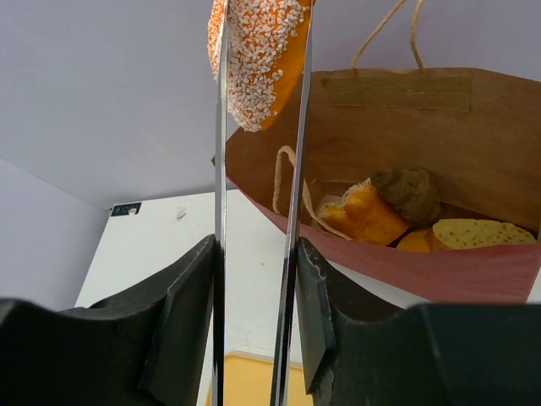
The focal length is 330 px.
**Report the point-to-point distance between the open red paper bag seen at (439, 271) and the orange sesame-speckled bun seen at (259, 58). [meters]**
0.218 meters

**Report the point-to-point distance between the spot at pixel (69, 213) and the dark brown croissant seen at (407, 193). [meters]**
0.828 meters

**Report the point-to-point distance between the spot at pixel (339, 123) and the yellow speckled slice seen at (477, 234). [meters]**
0.214 meters

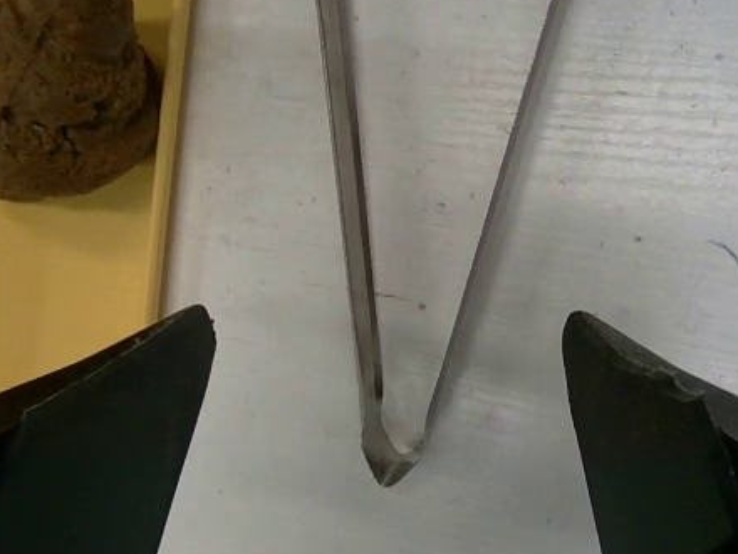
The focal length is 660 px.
**Report the point-to-point distance between the spot at pixel (302, 235) and the croissant seen at (52, 66). [meters]**
0.092 meters

**Report the point-to-point distance between the spot at pixel (49, 388) and the spot at pixel (596, 256). [meters]**
0.159 meters

**Report the point-to-point distance between the spot at pixel (114, 459) and the spot at pixel (337, 120). [meters]**
0.145 meters

